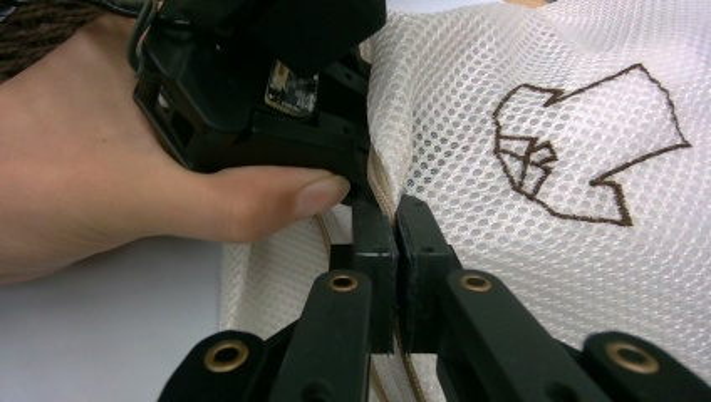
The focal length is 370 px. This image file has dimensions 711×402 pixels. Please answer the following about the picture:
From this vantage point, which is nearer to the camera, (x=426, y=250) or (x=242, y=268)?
(x=426, y=250)

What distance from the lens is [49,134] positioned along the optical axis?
0.294 ft

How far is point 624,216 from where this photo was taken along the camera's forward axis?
14.0cm

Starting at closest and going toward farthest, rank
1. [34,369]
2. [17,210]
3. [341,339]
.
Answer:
[341,339] → [17,210] → [34,369]

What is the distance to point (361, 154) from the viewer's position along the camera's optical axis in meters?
0.127

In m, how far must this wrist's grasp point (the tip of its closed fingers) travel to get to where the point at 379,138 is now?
0.031

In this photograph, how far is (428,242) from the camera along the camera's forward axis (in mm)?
102

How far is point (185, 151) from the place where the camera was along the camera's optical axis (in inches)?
3.39

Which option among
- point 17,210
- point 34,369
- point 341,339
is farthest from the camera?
point 34,369

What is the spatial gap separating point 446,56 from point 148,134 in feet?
0.390

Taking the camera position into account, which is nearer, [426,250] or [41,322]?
[426,250]

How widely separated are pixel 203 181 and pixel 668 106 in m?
0.178

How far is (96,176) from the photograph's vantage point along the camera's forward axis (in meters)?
0.086

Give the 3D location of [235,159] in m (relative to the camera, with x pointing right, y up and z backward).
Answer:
(-0.029, 0.010, -0.090)

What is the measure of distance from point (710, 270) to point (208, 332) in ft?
0.657

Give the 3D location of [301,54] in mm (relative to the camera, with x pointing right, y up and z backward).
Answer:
(-12, 33, -83)

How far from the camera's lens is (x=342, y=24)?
0.260ft

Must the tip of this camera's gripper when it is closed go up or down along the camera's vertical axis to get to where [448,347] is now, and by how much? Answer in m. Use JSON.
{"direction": "down", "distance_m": 0.029}

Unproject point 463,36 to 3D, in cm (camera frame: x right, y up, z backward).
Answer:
(4.7, 7.1, -15.7)

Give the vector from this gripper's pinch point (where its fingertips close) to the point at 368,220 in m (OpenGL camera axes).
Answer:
(-0.005, 0.000, -0.004)

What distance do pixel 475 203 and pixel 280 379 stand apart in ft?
0.345

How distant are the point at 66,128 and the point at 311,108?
0.065 meters

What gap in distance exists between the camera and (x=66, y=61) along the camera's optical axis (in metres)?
0.094

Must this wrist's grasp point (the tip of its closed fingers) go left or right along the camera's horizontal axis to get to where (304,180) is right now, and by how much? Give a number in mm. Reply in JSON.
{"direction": "left", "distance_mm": 22}

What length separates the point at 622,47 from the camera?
17.3 centimetres

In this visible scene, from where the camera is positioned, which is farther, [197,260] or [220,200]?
[197,260]

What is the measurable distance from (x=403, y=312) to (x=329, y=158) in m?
0.048
